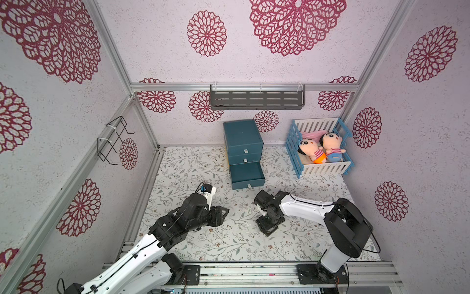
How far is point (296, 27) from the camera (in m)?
0.769
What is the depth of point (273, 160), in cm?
116.2
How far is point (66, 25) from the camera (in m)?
0.610
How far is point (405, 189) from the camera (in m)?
0.730
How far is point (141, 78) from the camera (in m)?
0.931
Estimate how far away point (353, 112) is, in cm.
103.5
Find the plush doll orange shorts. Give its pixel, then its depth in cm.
(317, 153), 104.2 cm
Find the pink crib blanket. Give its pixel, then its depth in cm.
(316, 135), 114.8 cm
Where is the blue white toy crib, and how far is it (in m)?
(316, 146), 1.049 m
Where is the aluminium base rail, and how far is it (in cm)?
(376, 274), 77.3 cm
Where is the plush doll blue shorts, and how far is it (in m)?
(331, 142), 1.042 m
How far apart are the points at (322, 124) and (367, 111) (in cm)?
24.1
